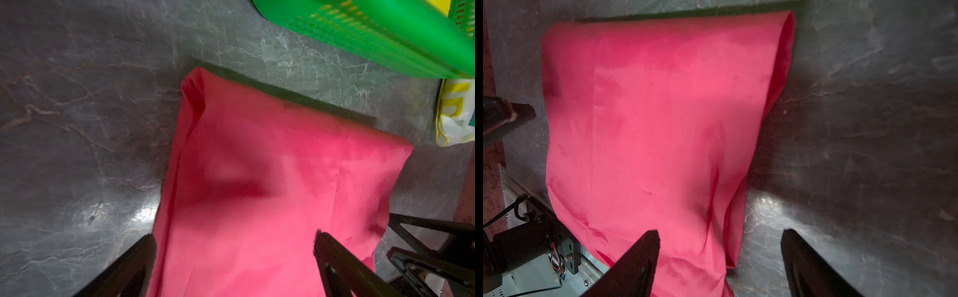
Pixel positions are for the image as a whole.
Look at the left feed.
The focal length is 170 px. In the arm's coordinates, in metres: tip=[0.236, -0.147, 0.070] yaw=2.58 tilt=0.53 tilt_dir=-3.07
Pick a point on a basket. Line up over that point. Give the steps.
Basket: pixel (360, 33)
Spot straight below the gripper: (220, 218)
Gap right in the picture ≈ 0.107 m
Gap up in the picture ≈ 0.123 m
Picture right, in the arm's axes = (cos(yaw), sin(yaw)) = (cos(2.58), sin(2.58)) = (-0.846, 0.533)
Picture up, in the arm's axes = (-sin(yaw), cos(yaw)) = (-0.533, -0.846)
Move = gap right × picture right + gap up × picture up = 0.107 × (-0.846, 0.533) + 0.123 × (-0.533, -0.846) = (-0.156, -0.047) m
Goal = tip + move = (0.236, -0.147) + (-0.156, -0.047) = (0.080, -0.194) m
Length of the move = √((-0.156)² + (-0.047)²) = 0.163 m
Lined up before the move (within 0.02 m)? 0.163 ≥ 0.02, so no
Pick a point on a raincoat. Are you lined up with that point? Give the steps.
Raincoat: pixel (256, 180)
Spot straight below the gripper: (220, 218)
Gap right in the picture ≈ 0.027 m
Gap up in the picture ≈ 0.023 m
Picture right, in the arm's axes = (cos(yaw), sin(yaw)) = (cos(2.58), sin(2.58)) = (-0.846, 0.533)
Picture up, in the arm's axes = (-sin(yaw), cos(yaw)) = (-0.533, -0.846)
Move = gap right × picture right + gap up × picture up = 0.027 × (-0.846, 0.533) + 0.023 × (-0.533, -0.846) = (-0.035, -0.005) m
Goal = tip + move = (0.236, -0.147) + (-0.035, -0.005) = (0.201, -0.152) m
Length of the move = √((-0.035)² + (-0.005)²) = 0.035 m
Lined up (within 0.02 m)? 0.035 ≥ 0.02, so no
